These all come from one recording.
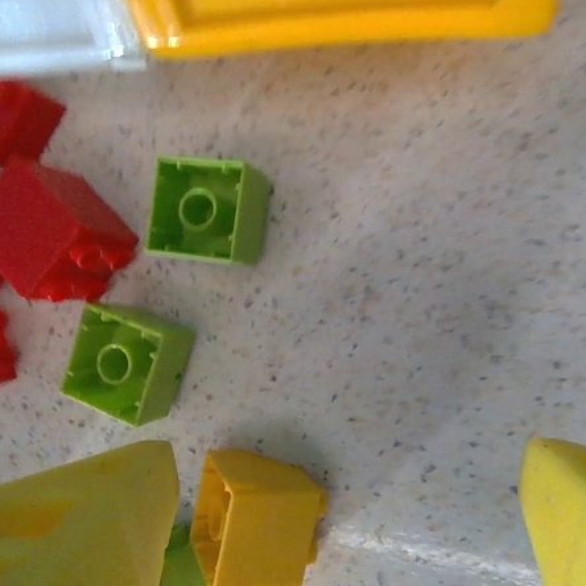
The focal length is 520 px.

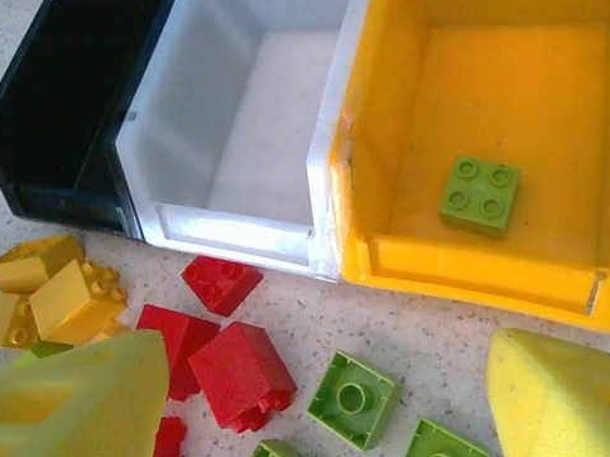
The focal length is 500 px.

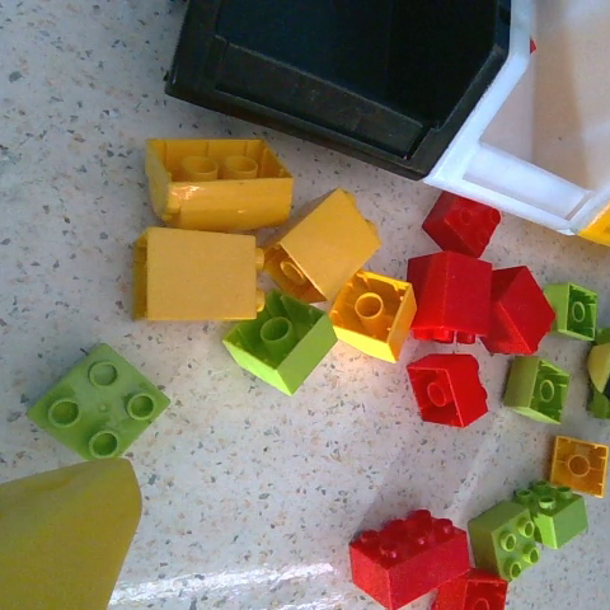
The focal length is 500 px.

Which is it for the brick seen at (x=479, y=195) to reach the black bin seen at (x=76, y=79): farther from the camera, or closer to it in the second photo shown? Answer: Farther.
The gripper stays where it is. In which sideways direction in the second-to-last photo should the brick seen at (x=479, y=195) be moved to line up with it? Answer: Left.
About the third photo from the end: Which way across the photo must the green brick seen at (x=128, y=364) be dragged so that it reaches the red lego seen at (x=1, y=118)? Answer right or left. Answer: Left.
